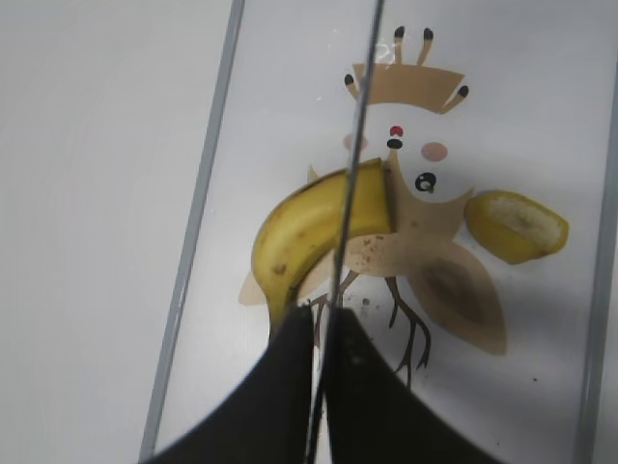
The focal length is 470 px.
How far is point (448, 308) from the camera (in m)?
0.246
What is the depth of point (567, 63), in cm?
25.4
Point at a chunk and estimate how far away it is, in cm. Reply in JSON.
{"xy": [517, 225], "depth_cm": 22.5}
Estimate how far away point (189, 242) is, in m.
0.273
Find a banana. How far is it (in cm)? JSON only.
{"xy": [309, 227], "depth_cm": 23.4}
